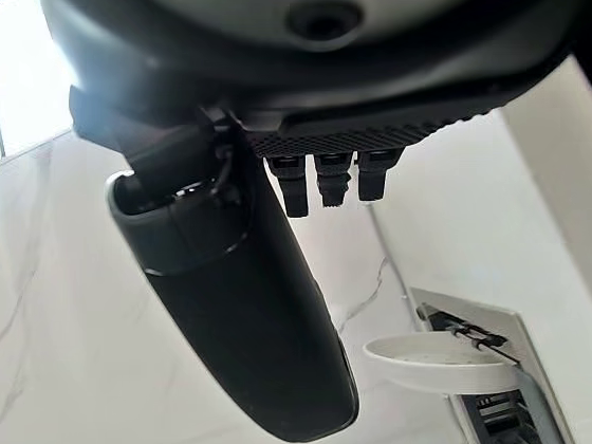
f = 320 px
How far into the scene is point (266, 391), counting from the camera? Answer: 8.1 cm
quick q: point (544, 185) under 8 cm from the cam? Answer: no
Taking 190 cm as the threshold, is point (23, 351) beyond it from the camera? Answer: no
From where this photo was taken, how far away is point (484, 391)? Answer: 30.2 cm
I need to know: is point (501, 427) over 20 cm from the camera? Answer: yes
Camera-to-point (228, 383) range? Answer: 8.1 cm
